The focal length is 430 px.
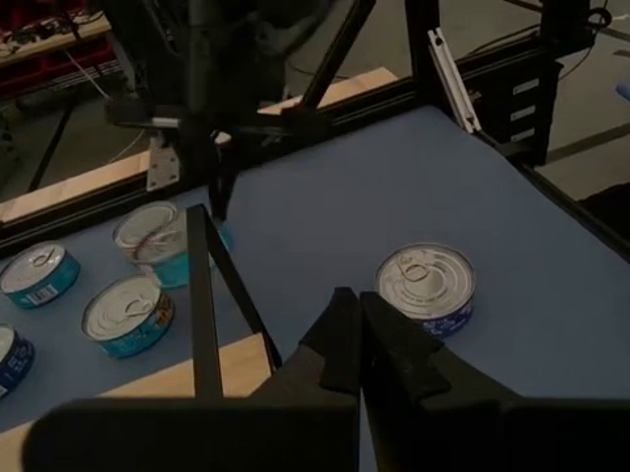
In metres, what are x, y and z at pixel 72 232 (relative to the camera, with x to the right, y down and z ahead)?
(-0.352, -0.005, 0.625)

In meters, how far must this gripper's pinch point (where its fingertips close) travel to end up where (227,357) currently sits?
0.259

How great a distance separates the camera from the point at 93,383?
41.1 cm

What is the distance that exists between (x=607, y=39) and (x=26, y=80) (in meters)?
4.059

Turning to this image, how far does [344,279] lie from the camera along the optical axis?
428mm

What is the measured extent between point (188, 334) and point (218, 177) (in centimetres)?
16.5

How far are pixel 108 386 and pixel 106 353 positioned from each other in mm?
35

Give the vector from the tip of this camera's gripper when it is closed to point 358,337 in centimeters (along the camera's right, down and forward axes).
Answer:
(-0.5, -0.1, -3.1)

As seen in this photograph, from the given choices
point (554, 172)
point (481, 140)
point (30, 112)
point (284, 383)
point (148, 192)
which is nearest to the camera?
point (284, 383)

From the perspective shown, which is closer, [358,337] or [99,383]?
[358,337]

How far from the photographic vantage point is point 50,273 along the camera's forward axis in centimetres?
51.3

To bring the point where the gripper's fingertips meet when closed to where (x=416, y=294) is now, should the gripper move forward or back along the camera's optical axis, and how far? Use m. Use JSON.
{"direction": "forward", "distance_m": 0.248}

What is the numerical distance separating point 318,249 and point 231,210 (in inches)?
6.20

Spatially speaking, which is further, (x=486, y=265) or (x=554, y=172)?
(x=554, y=172)

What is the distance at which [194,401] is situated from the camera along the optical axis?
0.036 m

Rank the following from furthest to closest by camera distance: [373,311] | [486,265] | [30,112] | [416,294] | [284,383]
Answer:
[30,112], [486,265], [416,294], [373,311], [284,383]

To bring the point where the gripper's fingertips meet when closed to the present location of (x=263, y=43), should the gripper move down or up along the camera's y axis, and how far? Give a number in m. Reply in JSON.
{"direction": "up", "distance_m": 0.156}

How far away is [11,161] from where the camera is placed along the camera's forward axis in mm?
3122

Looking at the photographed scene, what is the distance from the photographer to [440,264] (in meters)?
0.374

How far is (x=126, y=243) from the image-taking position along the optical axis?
1.708 feet

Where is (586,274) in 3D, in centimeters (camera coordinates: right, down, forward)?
(23.6, 3.4, 36.0)

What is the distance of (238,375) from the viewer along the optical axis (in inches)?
12.84

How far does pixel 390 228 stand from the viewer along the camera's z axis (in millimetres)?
465

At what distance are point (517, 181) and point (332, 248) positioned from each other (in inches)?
8.67

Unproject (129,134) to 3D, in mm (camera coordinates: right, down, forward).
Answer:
(-1289, -707, 2984)

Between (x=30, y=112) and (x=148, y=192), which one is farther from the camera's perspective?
(x=30, y=112)

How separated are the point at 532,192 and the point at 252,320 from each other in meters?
0.326
